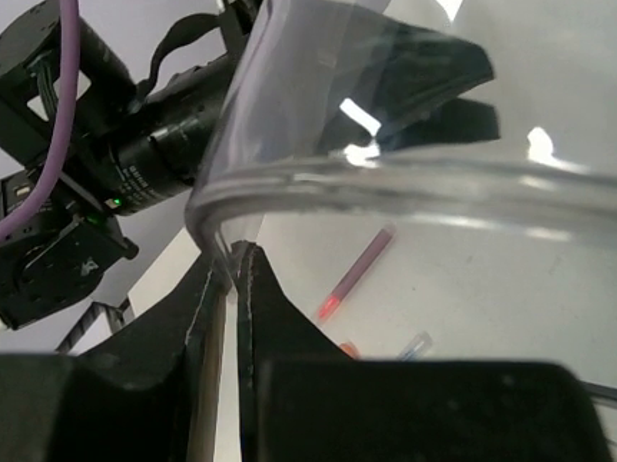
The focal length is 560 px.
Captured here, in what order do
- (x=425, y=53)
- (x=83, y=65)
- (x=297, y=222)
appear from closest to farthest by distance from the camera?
1. (x=425, y=53)
2. (x=83, y=65)
3. (x=297, y=222)

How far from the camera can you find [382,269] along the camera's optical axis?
1.668 ft

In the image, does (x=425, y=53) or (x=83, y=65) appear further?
(x=83, y=65)

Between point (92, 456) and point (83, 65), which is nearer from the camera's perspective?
point (92, 456)

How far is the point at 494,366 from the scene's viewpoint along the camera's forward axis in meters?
0.036

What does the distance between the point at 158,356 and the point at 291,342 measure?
20mm

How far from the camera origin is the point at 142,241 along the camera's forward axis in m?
0.734

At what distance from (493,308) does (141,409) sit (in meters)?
0.422

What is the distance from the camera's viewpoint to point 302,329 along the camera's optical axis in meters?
0.090

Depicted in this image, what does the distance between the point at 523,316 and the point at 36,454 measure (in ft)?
1.403

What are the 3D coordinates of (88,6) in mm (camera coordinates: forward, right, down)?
(532, -221, -226)

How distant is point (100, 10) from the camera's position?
0.541m

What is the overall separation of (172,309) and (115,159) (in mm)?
199

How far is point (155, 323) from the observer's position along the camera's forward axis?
0.296ft

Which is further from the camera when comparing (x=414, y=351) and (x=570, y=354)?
(x=414, y=351)

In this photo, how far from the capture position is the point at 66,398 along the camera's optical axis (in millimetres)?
33

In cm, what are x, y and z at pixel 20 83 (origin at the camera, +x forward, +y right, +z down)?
(24.1, -13.1, -6.7)

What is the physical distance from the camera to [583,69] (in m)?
0.460

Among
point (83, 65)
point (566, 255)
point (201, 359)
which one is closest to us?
point (201, 359)

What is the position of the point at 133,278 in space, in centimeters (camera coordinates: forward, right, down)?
(76.3, -24.2, 6.5)

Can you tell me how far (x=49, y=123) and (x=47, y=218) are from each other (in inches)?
1.97

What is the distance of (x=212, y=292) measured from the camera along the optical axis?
4.26 inches

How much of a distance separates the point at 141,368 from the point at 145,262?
2.347 feet
